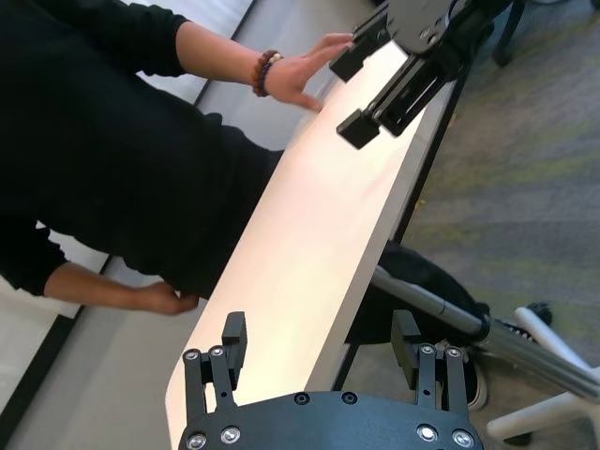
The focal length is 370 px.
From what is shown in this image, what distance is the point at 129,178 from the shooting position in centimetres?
62.7

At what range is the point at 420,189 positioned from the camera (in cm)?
194.2

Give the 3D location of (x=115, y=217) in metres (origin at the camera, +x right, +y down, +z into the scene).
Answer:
(-0.317, -0.013, 0.641)

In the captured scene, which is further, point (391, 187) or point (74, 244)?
point (74, 244)

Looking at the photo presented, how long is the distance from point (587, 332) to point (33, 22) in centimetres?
133.6

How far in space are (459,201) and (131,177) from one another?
1.408 m

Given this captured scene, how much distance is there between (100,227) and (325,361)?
534 mm

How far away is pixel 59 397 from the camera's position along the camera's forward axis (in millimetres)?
1215

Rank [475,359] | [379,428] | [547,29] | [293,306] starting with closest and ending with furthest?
[379,428] < [293,306] < [475,359] < [547,29]

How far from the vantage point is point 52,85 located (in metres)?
0.563

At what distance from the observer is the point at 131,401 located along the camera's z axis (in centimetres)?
130.3

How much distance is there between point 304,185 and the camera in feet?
1.668

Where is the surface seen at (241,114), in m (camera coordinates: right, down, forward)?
(-0.214, -0.422, 1.416)

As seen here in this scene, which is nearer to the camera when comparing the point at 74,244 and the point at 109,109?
the point at 109,109

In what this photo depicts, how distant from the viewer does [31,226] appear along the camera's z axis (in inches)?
26.64

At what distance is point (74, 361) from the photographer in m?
1.233

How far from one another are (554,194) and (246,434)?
142.7cm

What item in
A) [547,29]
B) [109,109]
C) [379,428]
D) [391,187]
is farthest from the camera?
[547,29]

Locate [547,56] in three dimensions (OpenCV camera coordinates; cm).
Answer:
(111.1, -74.1, 160.9)

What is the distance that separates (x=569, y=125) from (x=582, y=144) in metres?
0.130

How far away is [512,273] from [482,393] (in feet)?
1.308

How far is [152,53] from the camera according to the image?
67.3 centimetres

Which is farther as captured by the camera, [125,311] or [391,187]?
[125,311]
